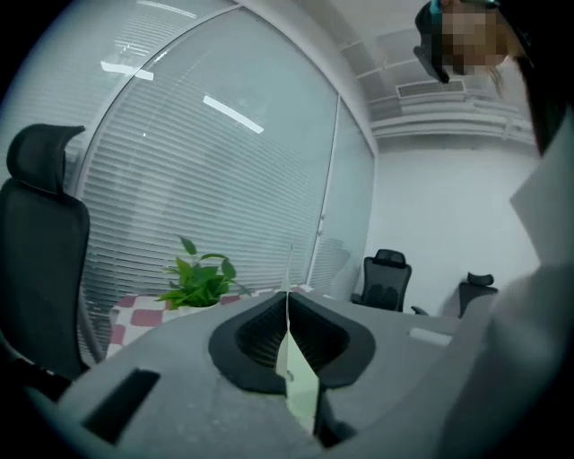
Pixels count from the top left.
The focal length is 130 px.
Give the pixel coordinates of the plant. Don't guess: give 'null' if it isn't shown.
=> [198, 280]
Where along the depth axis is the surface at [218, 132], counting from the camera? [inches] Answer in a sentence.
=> It's 15.9 inches away.
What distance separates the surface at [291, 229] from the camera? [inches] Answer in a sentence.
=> That's 28.0 inches.
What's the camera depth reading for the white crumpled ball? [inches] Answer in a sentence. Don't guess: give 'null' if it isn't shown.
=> null
